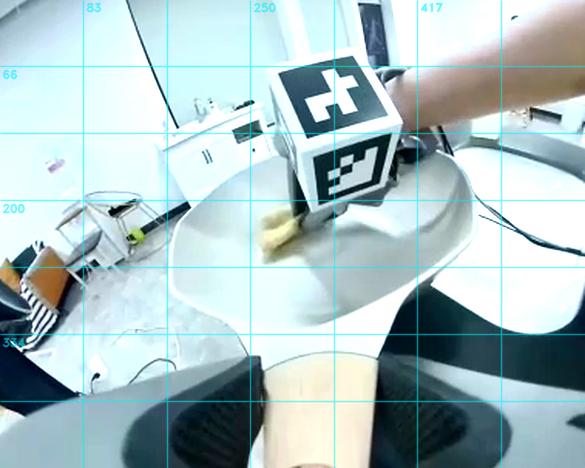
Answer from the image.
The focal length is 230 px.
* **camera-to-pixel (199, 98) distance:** 2.30 m
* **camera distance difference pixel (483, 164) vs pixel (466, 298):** 0.18 m
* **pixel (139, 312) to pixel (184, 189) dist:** 1.13 m
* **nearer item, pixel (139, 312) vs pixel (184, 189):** pixel (139, 312)
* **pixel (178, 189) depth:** 2.51 m
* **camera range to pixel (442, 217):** 0.19 m
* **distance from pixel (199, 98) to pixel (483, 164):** 2.74 m
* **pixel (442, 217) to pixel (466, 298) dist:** 0.10 m
